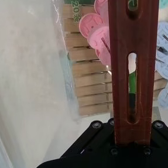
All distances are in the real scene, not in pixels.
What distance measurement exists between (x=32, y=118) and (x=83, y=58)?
0.157 m

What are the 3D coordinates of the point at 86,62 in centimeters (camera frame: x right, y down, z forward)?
(0.4, -2.5, 26.0)

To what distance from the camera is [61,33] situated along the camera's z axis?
25.7cm

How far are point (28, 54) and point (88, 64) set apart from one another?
0.091m

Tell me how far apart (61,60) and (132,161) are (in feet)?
0.656

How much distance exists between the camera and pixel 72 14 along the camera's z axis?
241 millimetres

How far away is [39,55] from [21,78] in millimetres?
50

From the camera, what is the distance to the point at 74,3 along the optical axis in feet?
0.776

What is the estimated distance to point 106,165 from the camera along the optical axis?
0.383 feet

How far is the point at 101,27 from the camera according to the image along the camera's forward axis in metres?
0.213

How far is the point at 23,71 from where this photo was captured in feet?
1.053

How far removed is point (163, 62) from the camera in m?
0.244

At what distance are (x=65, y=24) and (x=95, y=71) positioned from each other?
2.39 inches

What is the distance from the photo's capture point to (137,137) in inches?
5.02

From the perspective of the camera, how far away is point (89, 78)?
0.268 m

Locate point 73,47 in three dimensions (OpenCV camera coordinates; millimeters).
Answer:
(-11, -40, 257)

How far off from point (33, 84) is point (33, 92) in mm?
15

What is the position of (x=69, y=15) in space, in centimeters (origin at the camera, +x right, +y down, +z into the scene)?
(-1.5, -7.2, 24.3)
